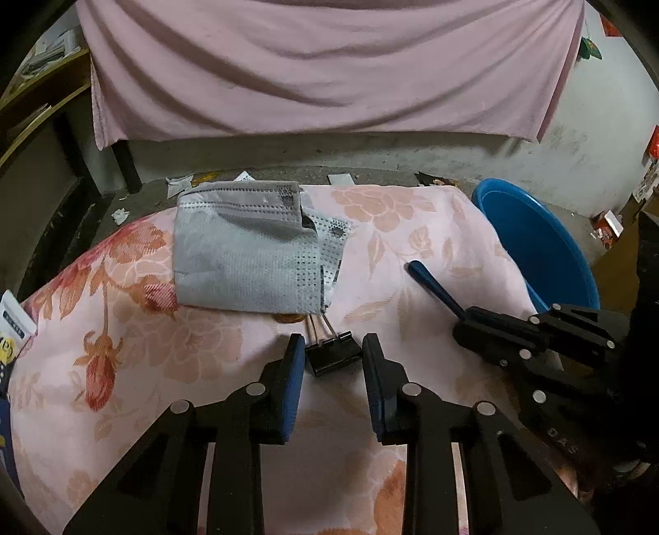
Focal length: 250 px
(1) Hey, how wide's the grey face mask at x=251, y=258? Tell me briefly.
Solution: It measures about 5.8 centimeters.
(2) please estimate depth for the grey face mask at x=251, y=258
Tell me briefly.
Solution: 10.8 centimeters.
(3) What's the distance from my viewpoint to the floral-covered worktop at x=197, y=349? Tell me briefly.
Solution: It's about 11.0 centimeters away.
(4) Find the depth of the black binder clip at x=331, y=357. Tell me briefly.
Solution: I'd say 11.4 centimeters.
